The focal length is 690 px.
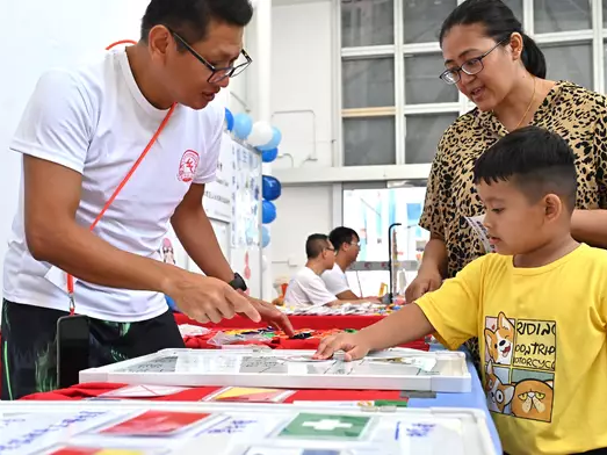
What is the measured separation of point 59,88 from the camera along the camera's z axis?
1.06 metres

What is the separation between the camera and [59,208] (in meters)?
1.00

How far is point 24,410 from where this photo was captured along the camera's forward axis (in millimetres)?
633

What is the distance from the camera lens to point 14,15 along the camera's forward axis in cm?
288

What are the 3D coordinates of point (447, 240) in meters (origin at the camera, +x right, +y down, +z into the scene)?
(0.30, 0.03, 1.42)

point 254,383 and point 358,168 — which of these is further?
point 358,168

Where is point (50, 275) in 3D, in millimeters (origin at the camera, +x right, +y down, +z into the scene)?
(-384, 73, 1066)

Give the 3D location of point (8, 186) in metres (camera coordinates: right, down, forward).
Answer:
(-1.19, -0.17, 2.84)

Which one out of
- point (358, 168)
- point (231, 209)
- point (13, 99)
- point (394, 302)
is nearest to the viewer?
point (13, 99)

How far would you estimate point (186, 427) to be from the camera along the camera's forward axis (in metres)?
0.53

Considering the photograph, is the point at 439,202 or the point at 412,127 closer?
the point at 439,202

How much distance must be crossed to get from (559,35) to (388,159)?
2141 millimetres

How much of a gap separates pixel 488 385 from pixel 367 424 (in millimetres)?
513

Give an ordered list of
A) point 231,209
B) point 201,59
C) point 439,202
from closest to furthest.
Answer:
point 201,59, point 439,202, point 231,209

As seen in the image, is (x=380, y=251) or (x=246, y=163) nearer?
(x=246, y=163)

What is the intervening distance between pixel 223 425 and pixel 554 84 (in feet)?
3.64

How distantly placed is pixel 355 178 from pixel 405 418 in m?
6.62

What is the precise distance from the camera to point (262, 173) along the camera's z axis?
254 inches

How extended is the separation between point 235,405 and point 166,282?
1.19 feet

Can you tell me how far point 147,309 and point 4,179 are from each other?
1.88 meters

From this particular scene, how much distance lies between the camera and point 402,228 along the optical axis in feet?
23.3

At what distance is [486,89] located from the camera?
134 cm

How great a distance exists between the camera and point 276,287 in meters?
7.15
